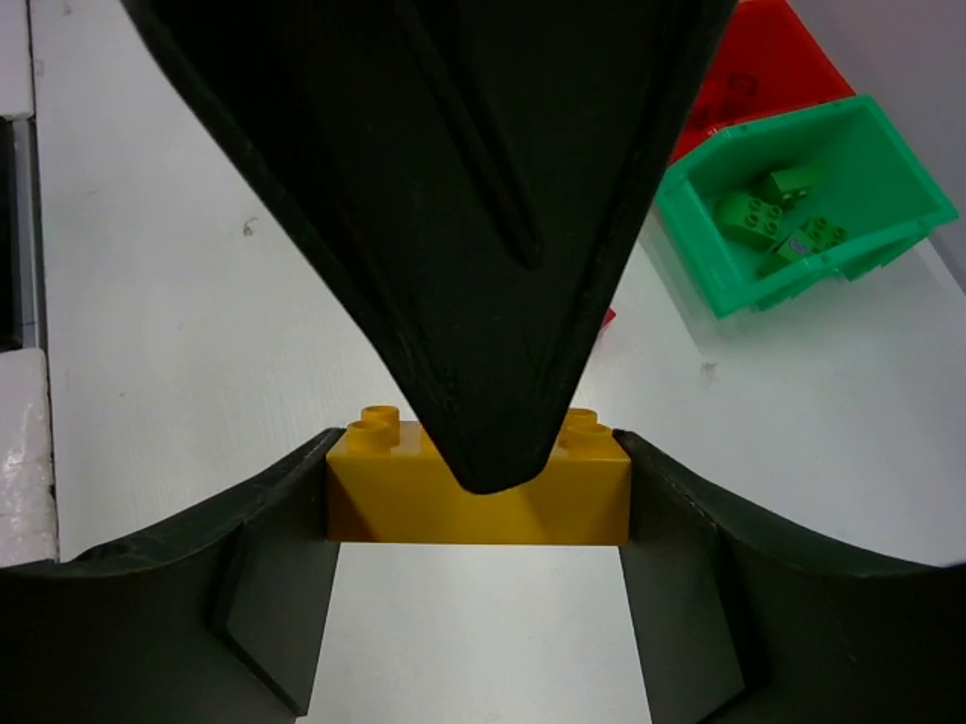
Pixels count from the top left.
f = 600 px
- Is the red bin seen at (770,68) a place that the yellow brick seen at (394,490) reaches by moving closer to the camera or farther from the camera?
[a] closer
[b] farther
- b
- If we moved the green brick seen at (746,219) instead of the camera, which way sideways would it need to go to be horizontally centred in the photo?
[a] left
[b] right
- a
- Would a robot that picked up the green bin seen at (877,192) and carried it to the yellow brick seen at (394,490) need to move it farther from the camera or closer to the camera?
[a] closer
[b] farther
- a
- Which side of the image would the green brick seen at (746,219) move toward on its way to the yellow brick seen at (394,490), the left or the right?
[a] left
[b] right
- a
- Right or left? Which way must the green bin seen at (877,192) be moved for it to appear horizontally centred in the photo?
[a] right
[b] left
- b
